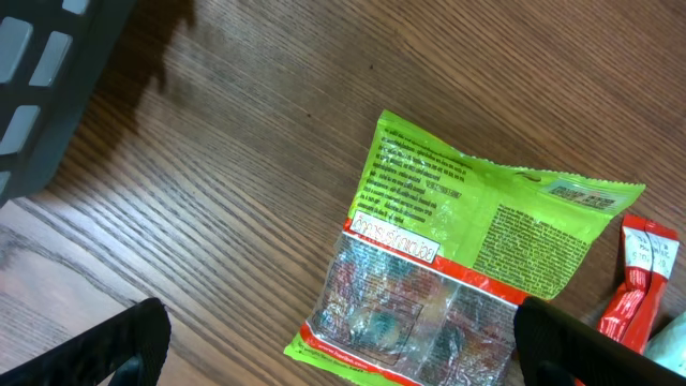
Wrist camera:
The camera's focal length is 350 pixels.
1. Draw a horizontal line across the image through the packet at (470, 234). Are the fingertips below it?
Yes.
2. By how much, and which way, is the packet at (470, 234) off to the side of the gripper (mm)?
68 mm to the right, roughly.
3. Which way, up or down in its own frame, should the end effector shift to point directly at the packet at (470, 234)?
It's down.
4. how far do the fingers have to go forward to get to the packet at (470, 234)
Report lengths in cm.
Around 8.9 cm to go.
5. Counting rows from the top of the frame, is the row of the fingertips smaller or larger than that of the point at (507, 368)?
The row number is smaller for the fingertips.
